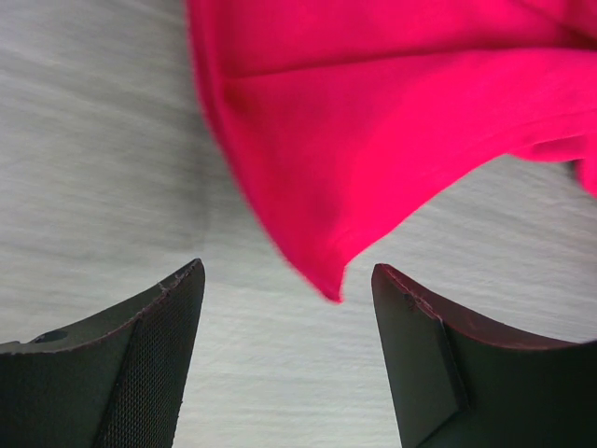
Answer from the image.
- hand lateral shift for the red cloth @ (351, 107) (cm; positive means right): 2.5
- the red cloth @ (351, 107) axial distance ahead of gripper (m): 0.050
